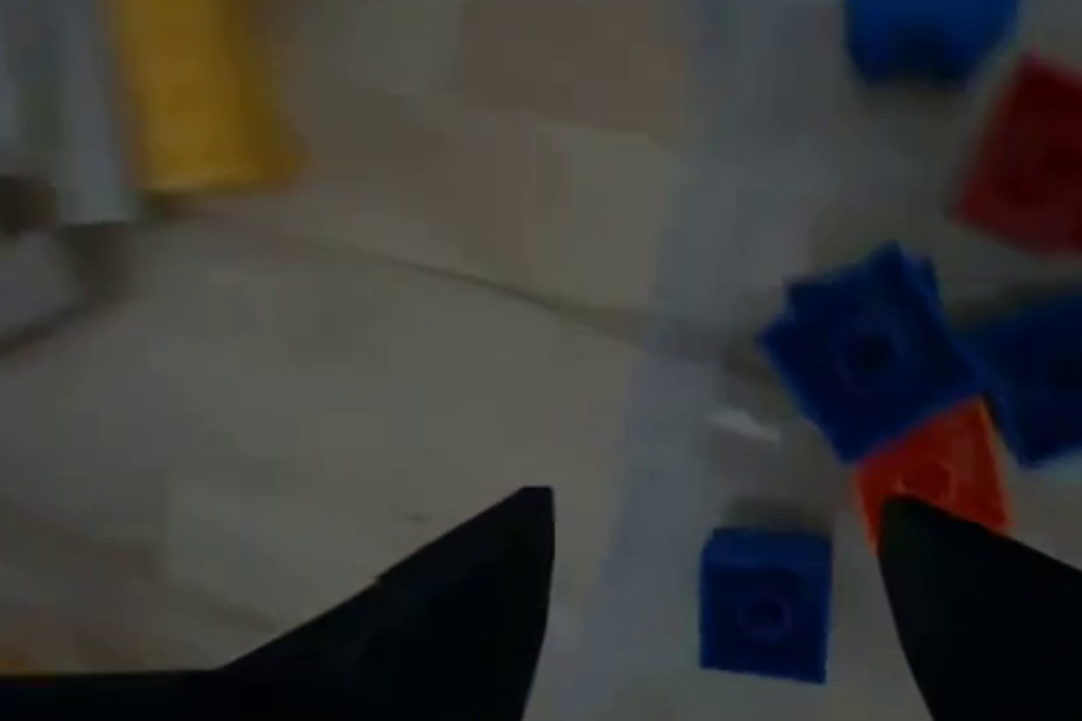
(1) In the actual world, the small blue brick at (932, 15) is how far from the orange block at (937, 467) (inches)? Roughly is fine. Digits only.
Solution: 4
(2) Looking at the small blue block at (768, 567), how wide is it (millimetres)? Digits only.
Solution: 32
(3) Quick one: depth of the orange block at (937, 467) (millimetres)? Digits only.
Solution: 171
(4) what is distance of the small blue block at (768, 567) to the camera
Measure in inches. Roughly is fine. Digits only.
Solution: 7
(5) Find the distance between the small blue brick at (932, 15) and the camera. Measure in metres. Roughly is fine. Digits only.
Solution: 0.14
